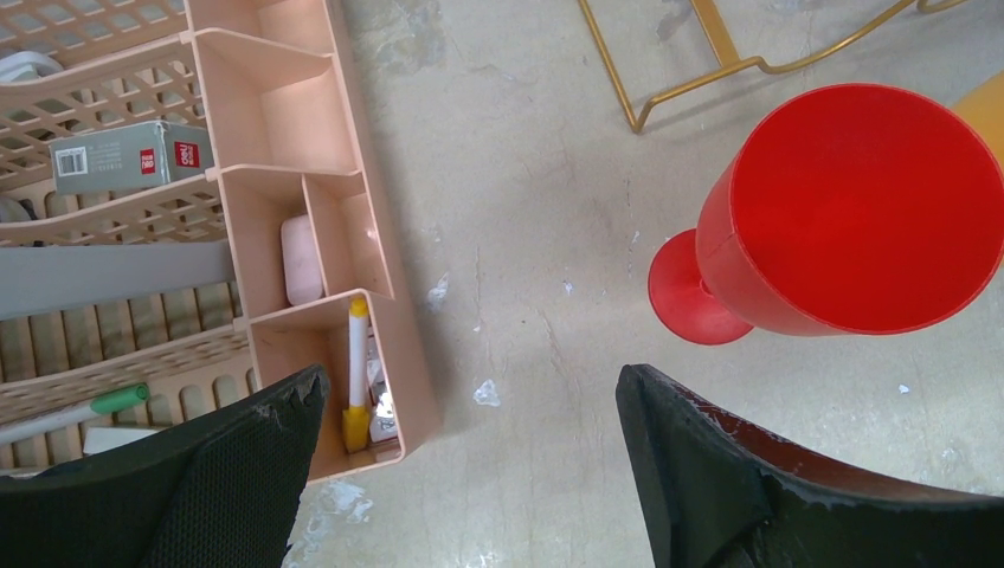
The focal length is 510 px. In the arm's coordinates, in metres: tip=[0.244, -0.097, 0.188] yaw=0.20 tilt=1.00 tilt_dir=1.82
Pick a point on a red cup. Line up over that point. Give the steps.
Red cup: pixel (845, 243)
Where the gripper would land: (520, 374)
Gap right in the image ≈ 0.148 m
Gap up in the image ≈ 0.056 m
Image right, in the arm's axes = (cos(yaw), sin(yaw)) = (cos(0.20), sin(0.20)) = (0.980, 0.199)
Image up, in the arm's axes = (-sin(yaw), cos(yaw)) = (-0.199, 0.980)
Move = gap right × image right + gap up × image up = 0.148 × (0.980, 0.199) + 0.056 × (-0.199, 0.980) = (0.134, 0.084) m
Target = tip + move = (0.244, -0.097) + (0.134, 0.084) = (0.378, -0.013) m
Length of the move = √(0.134² + 0.084²) = 0.158 m
Lined up to begin with (within 0.02 m)? 0.158 ≥ 0.02, so no
